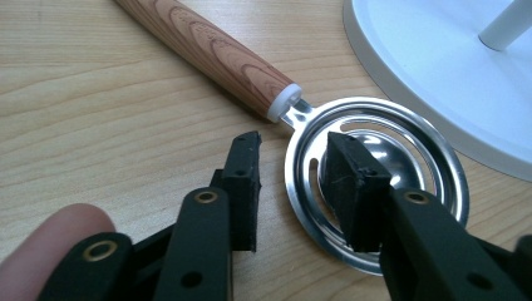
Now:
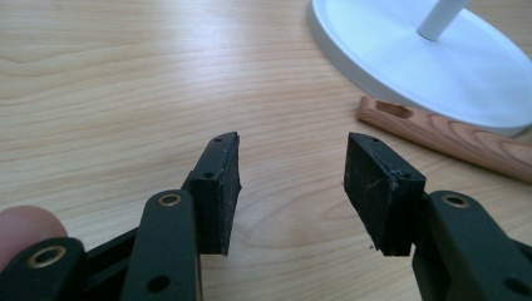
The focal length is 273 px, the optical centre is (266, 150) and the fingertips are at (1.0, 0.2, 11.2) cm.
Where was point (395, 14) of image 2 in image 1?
[452, 15]
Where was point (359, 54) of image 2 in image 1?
[410, 74]
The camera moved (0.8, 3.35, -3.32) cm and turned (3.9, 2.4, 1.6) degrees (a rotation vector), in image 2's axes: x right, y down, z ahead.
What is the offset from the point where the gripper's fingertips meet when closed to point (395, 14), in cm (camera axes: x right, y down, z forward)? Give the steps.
In image 1: (452, 15)
Lens distortion: small
With the camera's turn undone = (452, 15) rotated by (-3.9, -2.4, -1.6) degrees = (427, 36)
Disparity in x = 427 - 395 = 32 px
Pixels from centre = 427 - 266 = 161 px
Depth = (focal length · move right - pixels from centre · move ahead) / disparity = (273 · 0.8 - 161 · (-3.32)) / 32 = (218.4 - (-534.52)) / 32 = 752.92 / 32 = 23.5 cm
Right of the camera ≈ 11.3 cm
Down from the camera ≈ -11.9 cm
From the fingertips = (right, down, depth) - fingertips = (11.3, -11.9, 23.5) - (1.0, 0.2, 11.2) = (10.3, -12.1, 12.3) cm
Between the fingers? no
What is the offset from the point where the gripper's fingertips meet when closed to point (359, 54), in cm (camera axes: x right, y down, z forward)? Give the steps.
In image 1: (410, 74)
Lens distortion: small
With the camera's turn undone = (410, 74) rotated by (-3.9, -2.4, -1.6) degrees = (392, 91)
Disparity in y = 91 - 54 = 37 px
Pixels from centre = 91 - 150 = -59 px
Depth = (focal length · move down - pixels from centre · move ahead) / disparity = (273 · 3.35 - (-59) · (-3.32)) / 37 = (914.55 - 195.88) / 37 = 718.67 / 37 = 19.4 cm
Right of the camera = (x - centre x) · depth / focal length = (359 - 266) · 19.4 / 273 = 6.6 cm
Down from the camera = (y - centre y) · depth / focal length = (54 - 150) · 19.4 / 273 = -6.8 cm
From the fingertips = (right, down, depth) - fingertips = (6.6, -6.8, 19.4) - (1.0, 0.2, 11.2) = (5.6, -7.0, 8.2) cm
Between the fingers? no
